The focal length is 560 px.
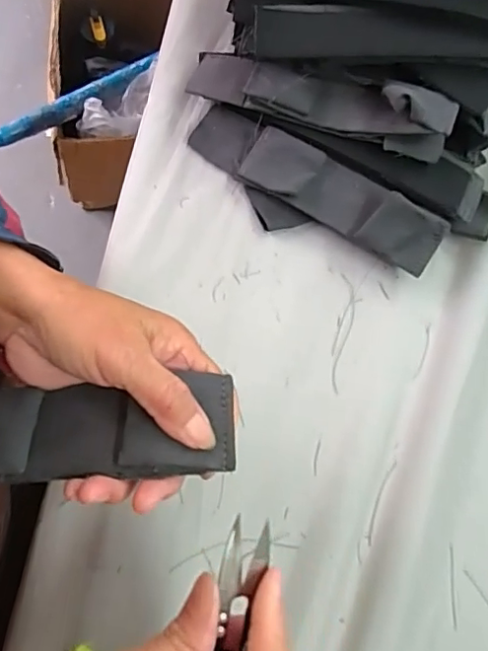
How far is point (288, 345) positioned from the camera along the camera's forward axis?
400 millimetres

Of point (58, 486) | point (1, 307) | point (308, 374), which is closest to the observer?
point (1, 307)

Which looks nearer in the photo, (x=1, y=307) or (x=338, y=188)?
(x=1, y=307)

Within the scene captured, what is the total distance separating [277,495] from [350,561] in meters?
0.054

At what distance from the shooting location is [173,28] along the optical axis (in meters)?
0.453

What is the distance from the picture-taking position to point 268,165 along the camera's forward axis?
40.7 centimetres

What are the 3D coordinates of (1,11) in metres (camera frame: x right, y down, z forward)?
(-0.684, -0.882, 1.367)

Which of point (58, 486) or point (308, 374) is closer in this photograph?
point (58, 486)

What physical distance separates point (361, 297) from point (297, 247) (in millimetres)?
58

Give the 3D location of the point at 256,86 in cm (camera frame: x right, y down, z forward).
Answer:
(1.0, -17.9, 38.9)

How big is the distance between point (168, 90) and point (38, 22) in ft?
3.976

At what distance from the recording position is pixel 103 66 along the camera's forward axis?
100.8 cm

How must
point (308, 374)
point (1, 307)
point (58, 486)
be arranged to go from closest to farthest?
point (1, 307) → point (58, 486) → point (308, 374)

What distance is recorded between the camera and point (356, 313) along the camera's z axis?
0.413 meters

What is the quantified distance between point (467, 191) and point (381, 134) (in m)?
0.077

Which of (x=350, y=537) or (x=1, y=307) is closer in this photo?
(x=1, y=307)

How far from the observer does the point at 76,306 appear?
0.266 metres

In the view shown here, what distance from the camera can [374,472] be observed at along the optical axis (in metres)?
0.391

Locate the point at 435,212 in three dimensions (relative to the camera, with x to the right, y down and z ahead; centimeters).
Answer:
(13.7, -8.5, 40.8)

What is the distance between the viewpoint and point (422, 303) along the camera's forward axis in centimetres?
42.1

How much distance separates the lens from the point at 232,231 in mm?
412

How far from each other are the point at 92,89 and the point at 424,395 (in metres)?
0.784

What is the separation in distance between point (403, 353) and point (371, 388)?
1.40 inches
